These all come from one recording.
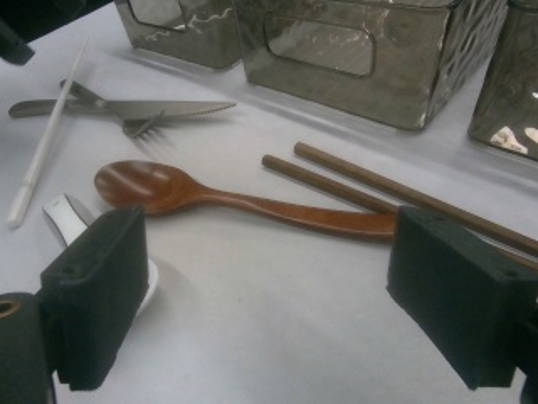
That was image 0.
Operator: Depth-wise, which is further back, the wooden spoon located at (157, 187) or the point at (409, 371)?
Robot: The wooden spoon located at (157, 187).
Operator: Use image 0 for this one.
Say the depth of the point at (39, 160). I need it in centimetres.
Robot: 27.0 cm.
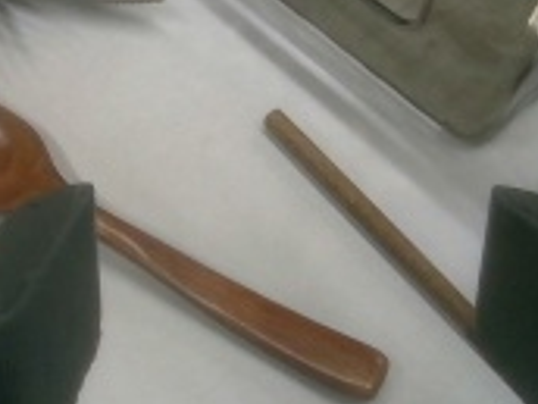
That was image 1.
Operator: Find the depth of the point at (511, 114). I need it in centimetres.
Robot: 23.4 cm.
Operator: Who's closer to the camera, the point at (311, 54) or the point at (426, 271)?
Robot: The point at (426, 271).
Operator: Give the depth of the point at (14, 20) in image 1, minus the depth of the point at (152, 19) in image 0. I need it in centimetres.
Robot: -7.8 cm.
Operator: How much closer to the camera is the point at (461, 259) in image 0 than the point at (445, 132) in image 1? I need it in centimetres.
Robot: 16.4 cm.
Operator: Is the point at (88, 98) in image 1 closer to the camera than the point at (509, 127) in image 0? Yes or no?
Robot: No.
